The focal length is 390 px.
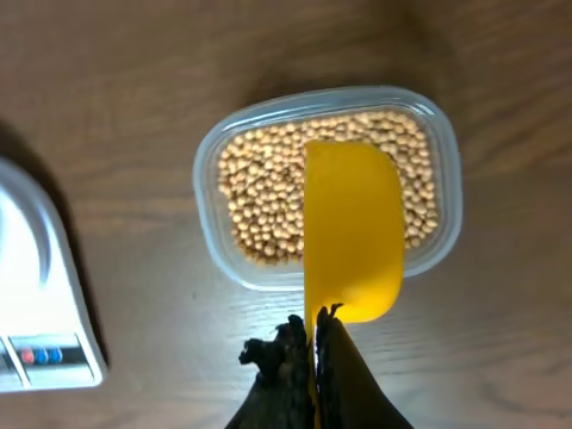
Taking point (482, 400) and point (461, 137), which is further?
point (482, 400)

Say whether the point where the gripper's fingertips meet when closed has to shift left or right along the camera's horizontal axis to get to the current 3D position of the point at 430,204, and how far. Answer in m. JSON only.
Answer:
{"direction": "right", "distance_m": 0.087}

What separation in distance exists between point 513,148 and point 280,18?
0.197m

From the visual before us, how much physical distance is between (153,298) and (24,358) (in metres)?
0.133

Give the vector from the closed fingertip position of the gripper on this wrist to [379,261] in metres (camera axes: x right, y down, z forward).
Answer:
(0.022, -0.022, 0.009)

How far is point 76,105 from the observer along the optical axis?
1.033 ft

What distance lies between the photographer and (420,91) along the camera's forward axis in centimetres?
27.9

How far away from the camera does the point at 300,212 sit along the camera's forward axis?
0.255 metres

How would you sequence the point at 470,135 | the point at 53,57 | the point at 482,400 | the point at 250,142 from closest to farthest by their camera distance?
the point at 250,142, the point at 470,135, the point at 53,57, the point at 482,400

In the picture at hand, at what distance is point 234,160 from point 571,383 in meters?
0.334

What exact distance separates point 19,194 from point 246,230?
7.41 inches

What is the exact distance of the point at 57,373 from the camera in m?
0.361

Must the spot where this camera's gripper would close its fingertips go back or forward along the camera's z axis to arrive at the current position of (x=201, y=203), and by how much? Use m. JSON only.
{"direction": "forward", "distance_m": 0.150}

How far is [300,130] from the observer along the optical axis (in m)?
0.246

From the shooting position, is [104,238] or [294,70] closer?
[294,70]

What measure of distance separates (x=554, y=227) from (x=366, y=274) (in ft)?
0.864

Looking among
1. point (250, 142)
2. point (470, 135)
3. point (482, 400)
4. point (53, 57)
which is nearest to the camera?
point (250, 142)

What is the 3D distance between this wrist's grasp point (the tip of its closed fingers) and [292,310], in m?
0.244

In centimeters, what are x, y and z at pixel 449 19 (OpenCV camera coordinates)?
(11.6, -13.7, 26.6)

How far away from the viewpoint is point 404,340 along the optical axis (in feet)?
1.074

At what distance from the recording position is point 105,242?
34.1 cm

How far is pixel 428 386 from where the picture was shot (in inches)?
13.18

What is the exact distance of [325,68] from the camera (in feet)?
0.930

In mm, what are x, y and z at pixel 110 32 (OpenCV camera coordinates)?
(-134, -139, 298)

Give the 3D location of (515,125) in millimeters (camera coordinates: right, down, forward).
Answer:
(169, -65, 276)

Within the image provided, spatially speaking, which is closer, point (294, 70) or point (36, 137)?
point (294, 70)

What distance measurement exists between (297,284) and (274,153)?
0.086 m
